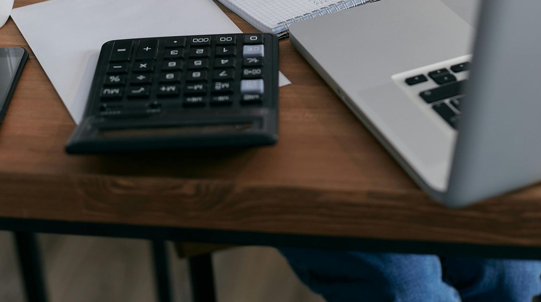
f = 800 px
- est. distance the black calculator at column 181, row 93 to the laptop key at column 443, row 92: 21 cm
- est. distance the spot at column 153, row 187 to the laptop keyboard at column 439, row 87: 24 cm
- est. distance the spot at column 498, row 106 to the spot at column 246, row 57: 25 cm
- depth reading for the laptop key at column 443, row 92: 63 cm
